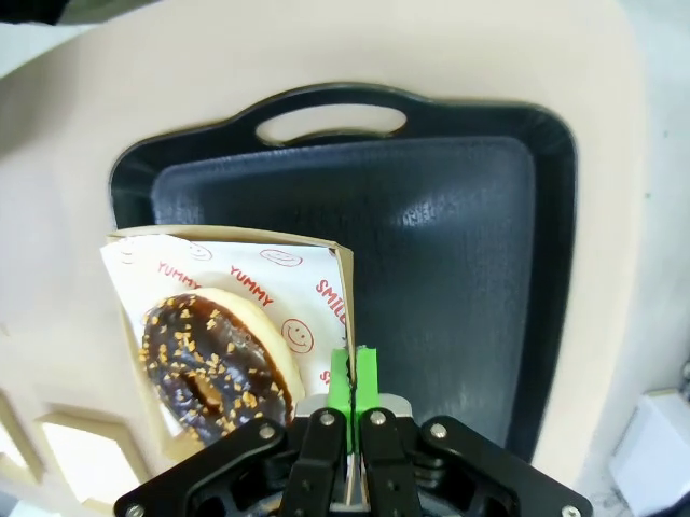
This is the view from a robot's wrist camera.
Going straight from pixel (163,19) to the box at (270,269) covers 0.196 m.
From the lens, the box at (270,269) is about 0.148 m away.
The estimated depth of pixel (450,165) from the camera is 0.224 m.
The camera depth at pixel (163,19) is 0.201 m.
The range from the camera to pixel (553,37) is 0.195 m.
The estimated depth of pixel (472,211) from the camera is 0.233 m.
From where the picture was taken, pixel (86,235) is about 0.252 m away.
